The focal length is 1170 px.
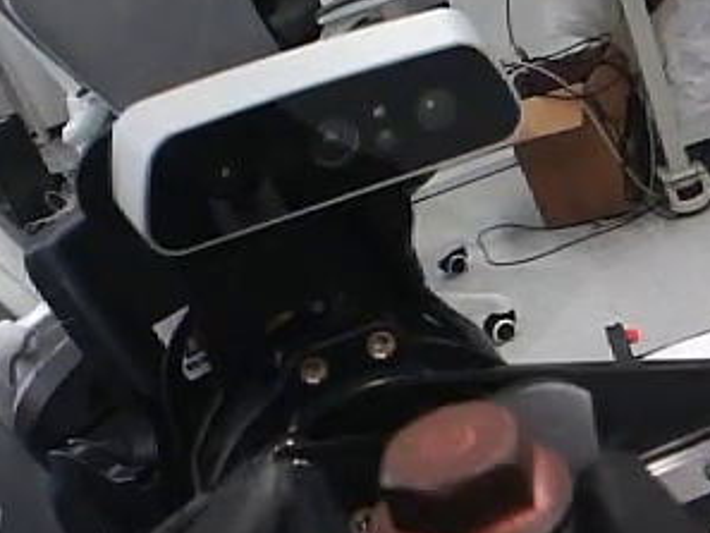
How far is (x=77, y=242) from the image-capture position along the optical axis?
22.8 centimetres

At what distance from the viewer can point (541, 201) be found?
2.383m

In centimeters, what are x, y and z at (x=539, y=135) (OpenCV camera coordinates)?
(35.8, -25.5, 225.1)

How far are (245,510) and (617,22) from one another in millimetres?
2370

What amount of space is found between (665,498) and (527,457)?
1.9cm

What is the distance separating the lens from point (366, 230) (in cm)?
20.4

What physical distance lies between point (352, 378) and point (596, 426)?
0.040m

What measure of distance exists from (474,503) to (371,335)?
0.264ft

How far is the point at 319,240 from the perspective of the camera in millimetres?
203

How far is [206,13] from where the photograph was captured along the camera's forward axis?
2320mm

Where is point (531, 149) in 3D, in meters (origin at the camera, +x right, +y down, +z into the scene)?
(0.349, -0.231, 2.288)

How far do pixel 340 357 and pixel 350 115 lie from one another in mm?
41

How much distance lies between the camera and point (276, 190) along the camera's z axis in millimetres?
191

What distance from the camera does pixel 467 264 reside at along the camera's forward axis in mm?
2485

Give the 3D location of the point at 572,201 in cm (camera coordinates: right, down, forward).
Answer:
(44.4, -13.1, 236.5)

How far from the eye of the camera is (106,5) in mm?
2219

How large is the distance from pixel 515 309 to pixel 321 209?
2.071m

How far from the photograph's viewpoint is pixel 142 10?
2251 mm
